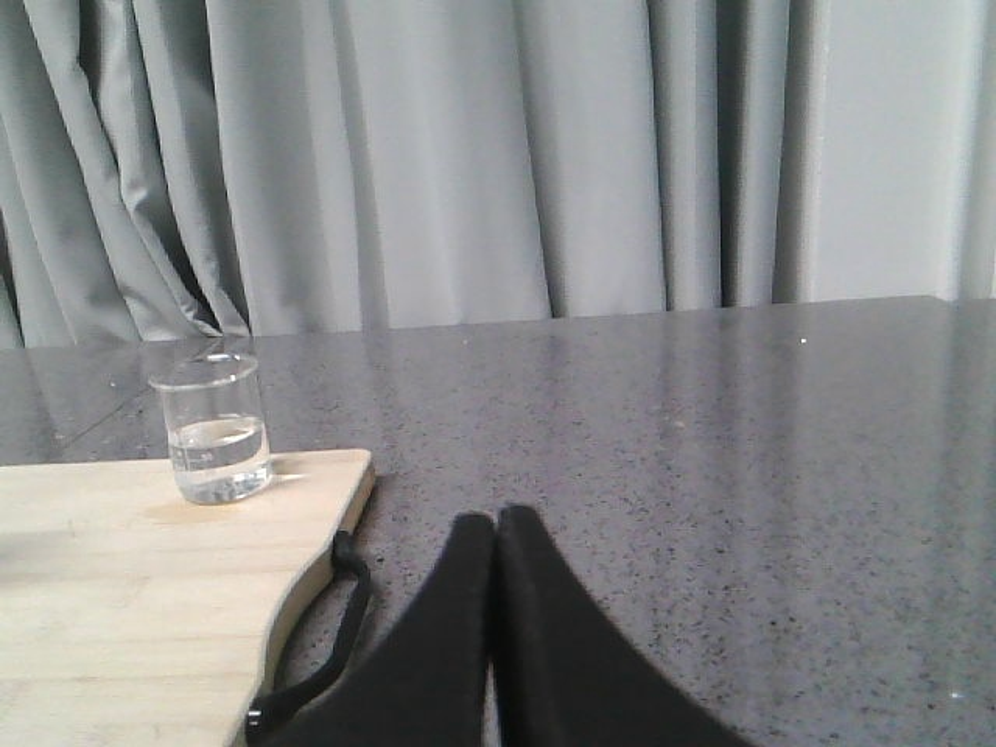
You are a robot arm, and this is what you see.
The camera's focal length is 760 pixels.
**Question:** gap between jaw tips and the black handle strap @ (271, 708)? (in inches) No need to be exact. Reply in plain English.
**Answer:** 6 in.

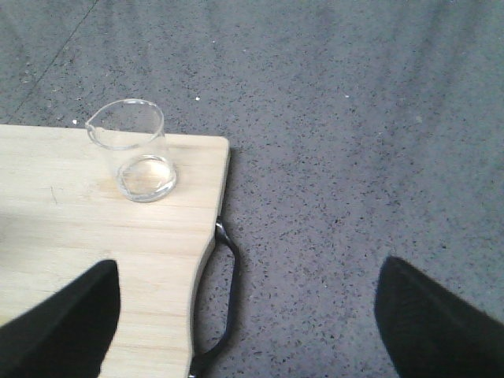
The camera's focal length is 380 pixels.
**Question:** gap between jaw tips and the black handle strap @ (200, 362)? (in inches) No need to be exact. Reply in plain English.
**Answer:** 5 in.

